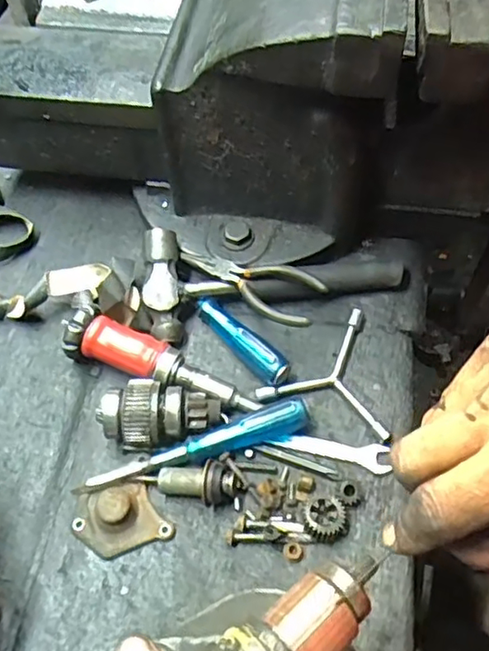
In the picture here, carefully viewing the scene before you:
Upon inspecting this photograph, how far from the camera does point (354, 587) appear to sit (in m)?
0.290

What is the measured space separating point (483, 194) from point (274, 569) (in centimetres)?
37.3

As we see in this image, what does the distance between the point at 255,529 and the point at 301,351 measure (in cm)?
16.2

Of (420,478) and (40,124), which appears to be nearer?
(420,478)

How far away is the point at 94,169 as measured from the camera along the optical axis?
60.1 centimetres

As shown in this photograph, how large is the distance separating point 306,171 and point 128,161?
18.0 centimetres

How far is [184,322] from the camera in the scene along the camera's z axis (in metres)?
0.581

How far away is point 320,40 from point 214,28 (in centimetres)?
13.0

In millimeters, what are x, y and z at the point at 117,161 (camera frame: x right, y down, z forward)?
(-125, -163, 586)

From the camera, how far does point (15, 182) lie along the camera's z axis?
2.211 ft

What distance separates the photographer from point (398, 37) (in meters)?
0.365

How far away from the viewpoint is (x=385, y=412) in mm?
530

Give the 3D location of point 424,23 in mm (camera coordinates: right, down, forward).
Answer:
(117, -196, 373)

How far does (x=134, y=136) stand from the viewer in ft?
1.805

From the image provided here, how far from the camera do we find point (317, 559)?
1.575ft

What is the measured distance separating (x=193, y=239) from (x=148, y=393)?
0.553 feet

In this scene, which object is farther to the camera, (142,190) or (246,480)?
(142,190)

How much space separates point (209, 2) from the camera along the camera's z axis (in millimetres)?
519

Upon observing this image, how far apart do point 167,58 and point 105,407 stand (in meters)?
0.289

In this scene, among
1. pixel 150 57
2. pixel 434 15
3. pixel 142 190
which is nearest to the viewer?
pixel 434 15

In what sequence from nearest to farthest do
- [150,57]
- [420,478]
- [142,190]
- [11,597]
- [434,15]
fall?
[420,478] → [434,15] → [11,597] → [150,57] → [142,190]

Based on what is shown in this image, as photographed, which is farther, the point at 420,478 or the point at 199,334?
the point at 199,334

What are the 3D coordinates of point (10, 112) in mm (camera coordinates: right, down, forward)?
(-216, -198, 548)
